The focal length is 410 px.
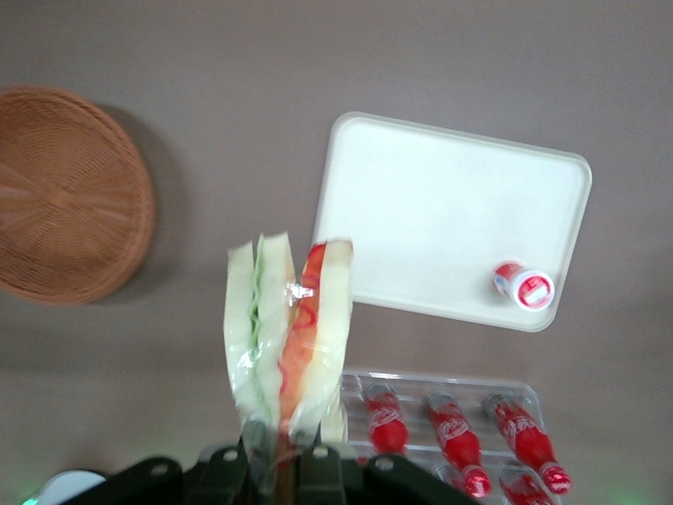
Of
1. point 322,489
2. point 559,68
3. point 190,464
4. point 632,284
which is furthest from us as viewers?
point 190,464

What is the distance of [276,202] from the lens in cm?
59.9

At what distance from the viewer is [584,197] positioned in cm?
59.3

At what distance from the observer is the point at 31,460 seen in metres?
0.672

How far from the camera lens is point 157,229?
606 millimetres

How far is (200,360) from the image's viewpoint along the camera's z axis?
64.2 centimetres

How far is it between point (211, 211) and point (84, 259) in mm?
199

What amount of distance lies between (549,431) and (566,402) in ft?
0.185

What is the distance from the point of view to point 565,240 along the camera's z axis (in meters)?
0.603

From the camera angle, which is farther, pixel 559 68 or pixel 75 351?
pixel 75 351

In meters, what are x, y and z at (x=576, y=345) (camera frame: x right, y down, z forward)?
(0.370, 0.137, 0.633)

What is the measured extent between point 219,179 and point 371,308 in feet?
0.976

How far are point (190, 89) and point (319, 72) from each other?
0.183 metres

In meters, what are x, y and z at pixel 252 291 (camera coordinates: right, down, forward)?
(-0.033, 0.013, 0.154)

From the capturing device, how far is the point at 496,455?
636mm

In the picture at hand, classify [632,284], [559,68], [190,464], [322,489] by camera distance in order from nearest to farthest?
[322,489], [559,68], [632,284], [190,464]

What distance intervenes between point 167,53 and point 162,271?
12.30 inches

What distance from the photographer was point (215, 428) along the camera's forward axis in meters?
0.661

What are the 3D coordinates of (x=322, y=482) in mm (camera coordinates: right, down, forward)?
(-4, 53, 96)

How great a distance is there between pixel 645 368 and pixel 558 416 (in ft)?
0.497

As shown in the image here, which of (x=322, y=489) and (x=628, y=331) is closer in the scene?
(x=322, y=489)

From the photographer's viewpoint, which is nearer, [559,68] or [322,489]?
[322,489]

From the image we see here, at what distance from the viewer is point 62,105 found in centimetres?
53.2
